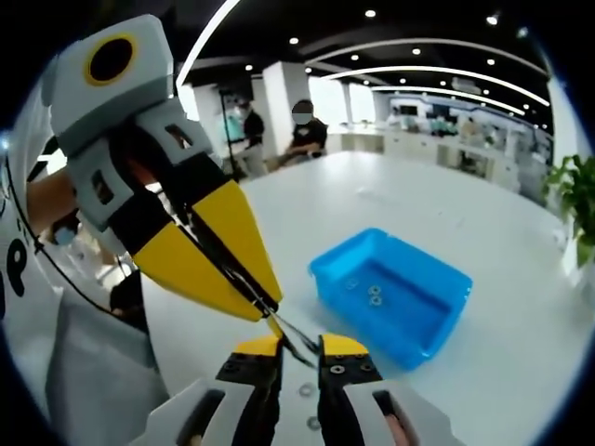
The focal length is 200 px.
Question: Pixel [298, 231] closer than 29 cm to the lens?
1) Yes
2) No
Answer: 2

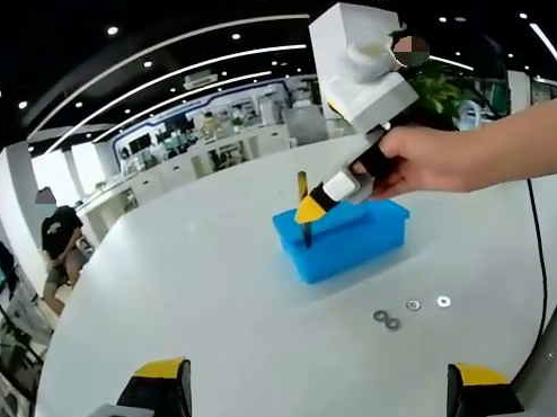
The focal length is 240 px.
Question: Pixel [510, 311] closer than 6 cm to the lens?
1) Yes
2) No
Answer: 2

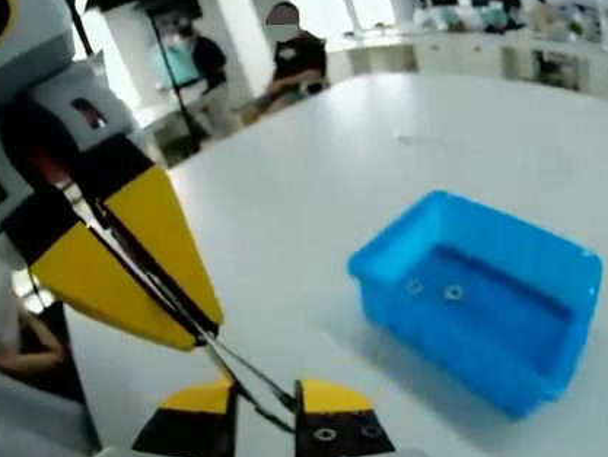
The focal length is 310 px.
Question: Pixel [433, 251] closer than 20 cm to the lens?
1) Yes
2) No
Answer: 2

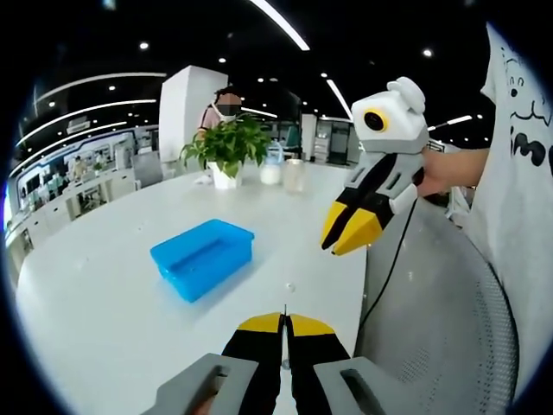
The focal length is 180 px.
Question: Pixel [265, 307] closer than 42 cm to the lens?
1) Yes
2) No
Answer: 1

